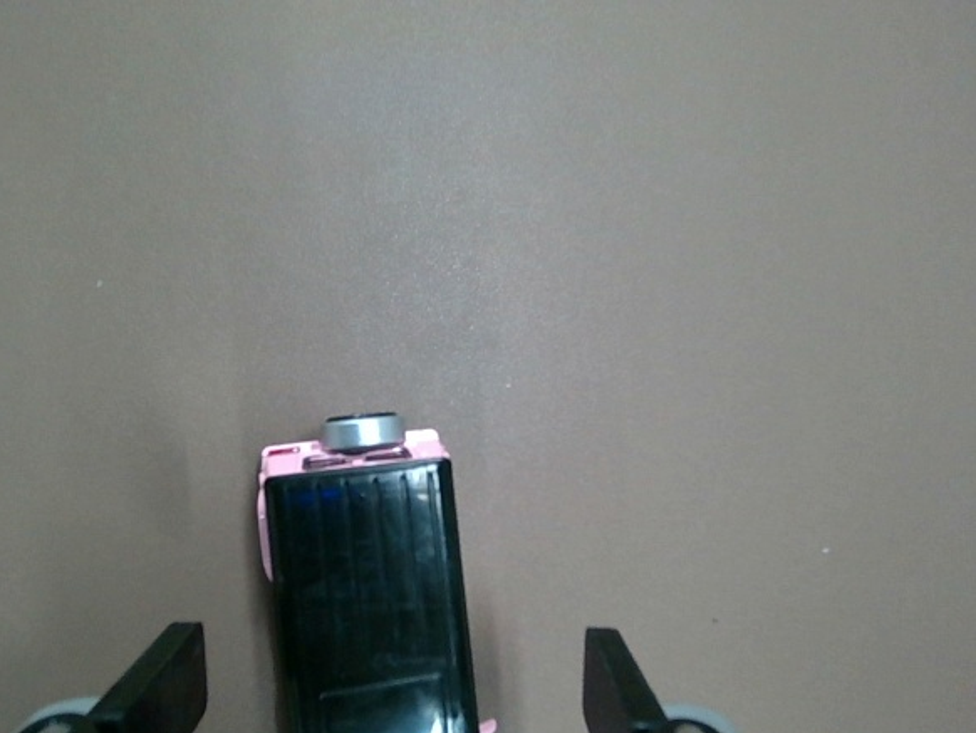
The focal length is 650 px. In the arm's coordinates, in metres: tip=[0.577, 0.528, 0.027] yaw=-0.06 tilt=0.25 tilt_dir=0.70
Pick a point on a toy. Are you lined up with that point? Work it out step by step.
Toy: at (369, 623)
Spot straight below the gripper: (400, 641)
Offset right in the image ≈ -0.008 m
Offset up in the image ≈ 0.007 m
Image right, in the arm's axes = (cos(yaw), sin(yaw)) = (cos(-0.06), sin(-0.06)) = (0.998, -0.060)
Image up, in the arm's axes = (-sin(yaw), cos(yaw)) = (0.060, 0.998)
Move = offset right · image right + offset up · image up = -0.008 · (0.998, -0.060) + 0.007 · (0.060, 0.998) = (-0.008, 0.007) m
New position = tip + move = (0.577, 0.528) + (-0.008, 0.007) = (0.569, 0.535) m
Length of the move = √((-0.008)² + 0.007²) = 0.011 m
Lined up (within 0.02 m)? 0.011 < 0.02, so yes
